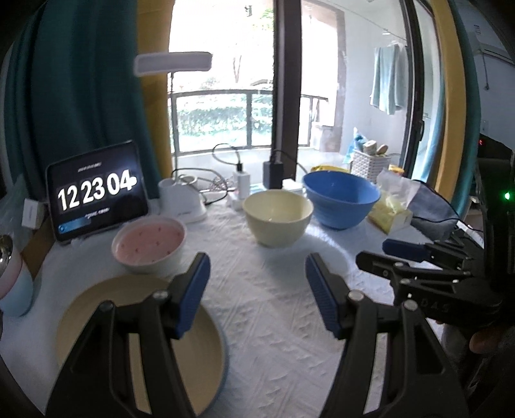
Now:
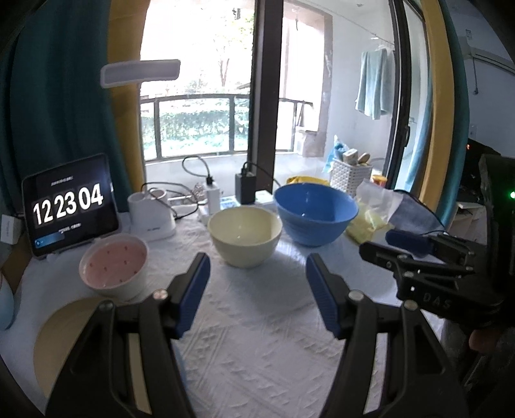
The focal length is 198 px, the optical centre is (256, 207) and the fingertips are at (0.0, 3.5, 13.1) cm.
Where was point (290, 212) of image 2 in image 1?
[319, 194]
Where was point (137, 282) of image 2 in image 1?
[172, 261]
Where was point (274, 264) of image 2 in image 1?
[305, 244]
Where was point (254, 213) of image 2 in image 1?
[285, 196]
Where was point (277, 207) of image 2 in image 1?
[306, 190]
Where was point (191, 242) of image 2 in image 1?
[222, 225]
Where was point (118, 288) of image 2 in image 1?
[153, 267]
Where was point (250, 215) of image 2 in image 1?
[281, 198]
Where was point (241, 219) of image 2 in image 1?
[273, 201]
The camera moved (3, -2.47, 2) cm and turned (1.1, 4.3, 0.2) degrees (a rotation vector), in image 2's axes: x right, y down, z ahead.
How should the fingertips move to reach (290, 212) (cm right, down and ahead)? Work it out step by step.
In image 1: (319, 194)
Lens distortion: too large to triangulate
Estimated depth ≈ 31.2 cm
Right of the camera = (x − centre x) × depth ÷ focal length = (290 − 256) × 31.2 ÷ 198 = 5.4 cm
Down from the camera = (y − centre y) × depth ÷ focal length = (212 − 207) × 31.2 ÷ 198 = 0.8 cm
From the fingertips = (right, down, depth) − fingertips = (5.4, 0.8, 31.2) − (0.0, 3.5, 13.1) = (5.4, -2.7, 18.1) cm
Between the fingers? no
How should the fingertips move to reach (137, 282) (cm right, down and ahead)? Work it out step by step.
In image 1: (172, 261)
Lens distortion: too large to triangulate
Estimated depth ≈ 21.4 cm
Right of the camera ≈ -15.7 cm
Down from the camera ≈ 10.0 cm
From the fingertips = (right, down, depth) − fingertips = (-15.7, 10.0, 21.4) − (0.0, 3.5, 13.1) = (-15.7, 6.5, 8.3) cm
Between the fingers? no
